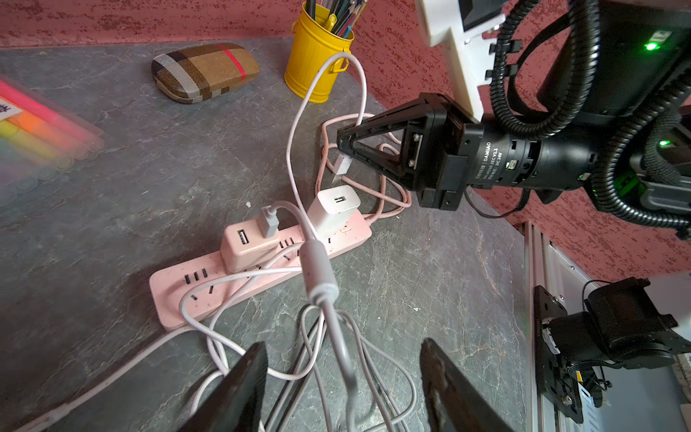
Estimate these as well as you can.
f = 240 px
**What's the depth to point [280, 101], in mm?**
423

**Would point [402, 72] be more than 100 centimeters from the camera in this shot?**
no

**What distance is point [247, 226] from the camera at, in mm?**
194

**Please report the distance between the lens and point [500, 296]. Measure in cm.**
41.5

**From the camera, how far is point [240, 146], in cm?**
33.1

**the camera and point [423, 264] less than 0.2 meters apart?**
no

